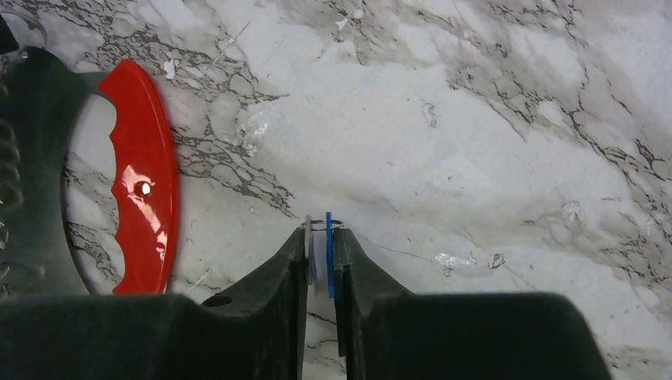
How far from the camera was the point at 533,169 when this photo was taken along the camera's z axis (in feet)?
0.55

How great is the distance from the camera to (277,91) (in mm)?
166

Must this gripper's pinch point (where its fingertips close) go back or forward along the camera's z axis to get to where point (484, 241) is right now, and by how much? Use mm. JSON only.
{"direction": "forward", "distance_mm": 19}

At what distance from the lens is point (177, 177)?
165 mm

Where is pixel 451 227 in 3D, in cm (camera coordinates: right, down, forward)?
(5.5, 1.7, 16.8)

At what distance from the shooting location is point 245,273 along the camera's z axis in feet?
0.54

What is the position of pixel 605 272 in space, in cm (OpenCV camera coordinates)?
(13.3, 4.0, 16.9)

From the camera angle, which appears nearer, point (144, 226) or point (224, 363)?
point (224, 363)

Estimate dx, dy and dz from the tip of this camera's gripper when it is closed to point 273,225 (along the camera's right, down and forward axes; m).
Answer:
(-0.024, -0.002, 0.016)

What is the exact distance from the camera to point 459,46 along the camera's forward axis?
0.550 ft

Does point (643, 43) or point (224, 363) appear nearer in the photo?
point (224, 363)

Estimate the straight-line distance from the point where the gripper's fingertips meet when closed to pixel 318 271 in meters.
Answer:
0.03

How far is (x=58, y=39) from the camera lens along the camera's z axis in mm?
163

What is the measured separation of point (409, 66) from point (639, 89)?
0.12m

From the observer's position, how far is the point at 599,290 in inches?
6.66

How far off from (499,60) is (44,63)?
0.718 ft

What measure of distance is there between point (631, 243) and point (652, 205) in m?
0.02

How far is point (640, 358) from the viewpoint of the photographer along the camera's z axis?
0.17 meters

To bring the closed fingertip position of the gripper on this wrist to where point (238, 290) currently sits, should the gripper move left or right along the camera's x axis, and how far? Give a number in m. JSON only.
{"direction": "left", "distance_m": 0.017}

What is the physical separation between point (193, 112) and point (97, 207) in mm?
65

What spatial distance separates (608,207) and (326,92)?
0.15 m

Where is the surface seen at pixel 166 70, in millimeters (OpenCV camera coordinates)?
(-83, -59, 164)

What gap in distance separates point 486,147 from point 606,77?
7.1 centimetres

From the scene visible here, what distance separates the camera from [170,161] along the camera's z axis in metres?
0.16
